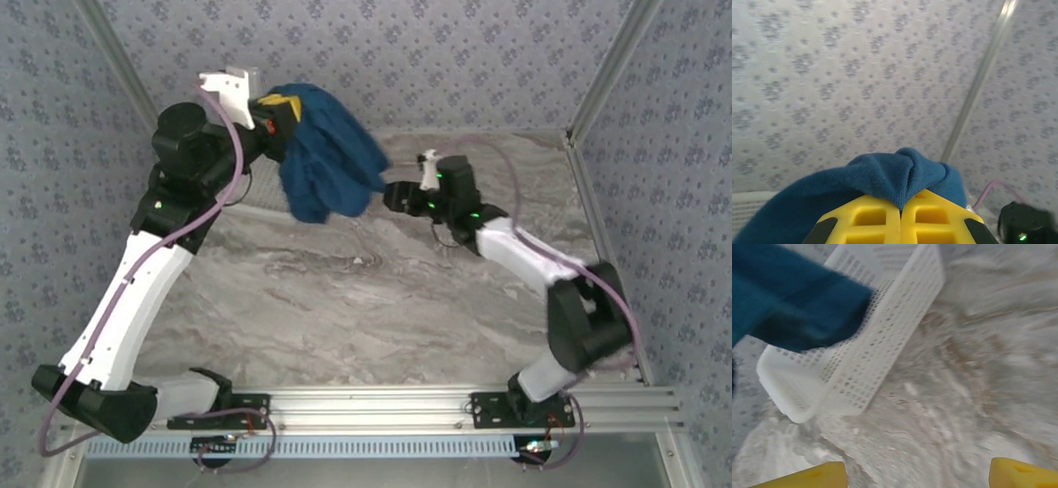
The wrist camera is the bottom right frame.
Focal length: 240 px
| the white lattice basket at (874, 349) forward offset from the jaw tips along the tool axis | 0.255 metres |
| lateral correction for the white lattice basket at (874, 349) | left |
